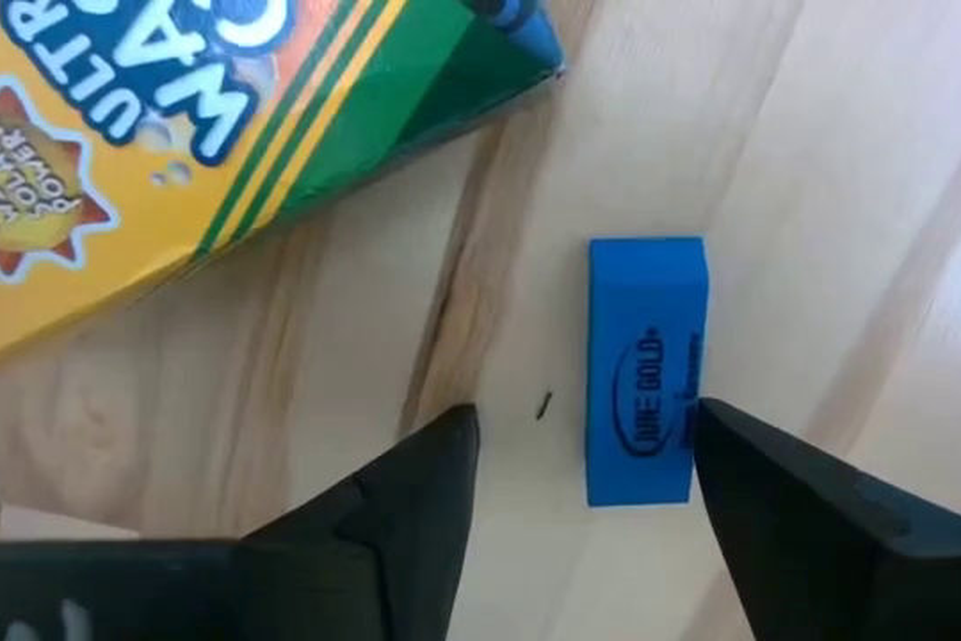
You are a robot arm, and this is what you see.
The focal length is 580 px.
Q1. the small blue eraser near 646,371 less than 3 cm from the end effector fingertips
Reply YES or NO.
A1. YES

